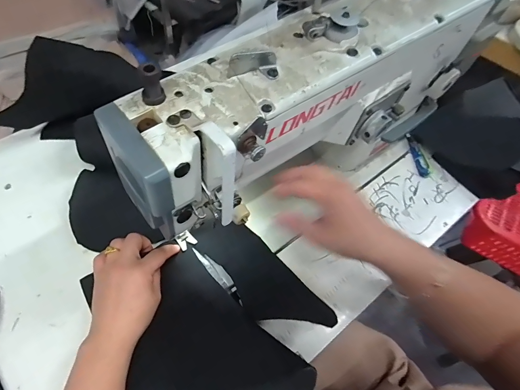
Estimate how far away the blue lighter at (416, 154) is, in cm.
50.3
